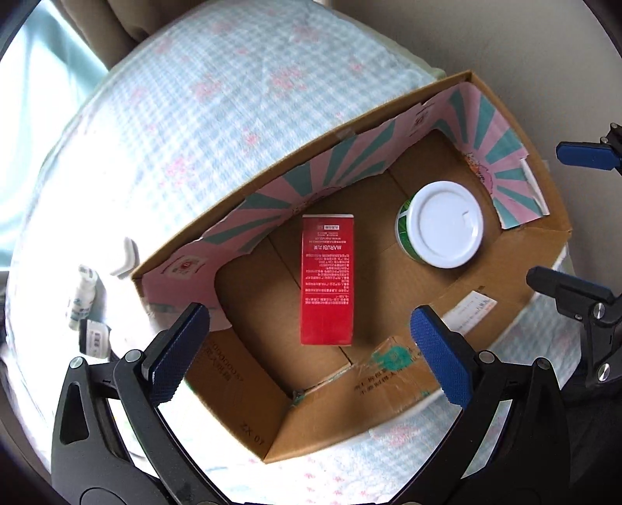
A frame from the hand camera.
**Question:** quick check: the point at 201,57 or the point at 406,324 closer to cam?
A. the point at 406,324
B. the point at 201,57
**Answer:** A

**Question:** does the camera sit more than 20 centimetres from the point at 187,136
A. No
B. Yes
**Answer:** B

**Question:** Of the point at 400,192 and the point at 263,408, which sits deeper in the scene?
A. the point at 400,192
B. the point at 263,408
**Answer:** A

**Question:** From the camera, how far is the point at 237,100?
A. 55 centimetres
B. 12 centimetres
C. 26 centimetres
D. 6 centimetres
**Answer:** C

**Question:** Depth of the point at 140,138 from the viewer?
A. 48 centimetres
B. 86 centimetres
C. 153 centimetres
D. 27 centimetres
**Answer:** D

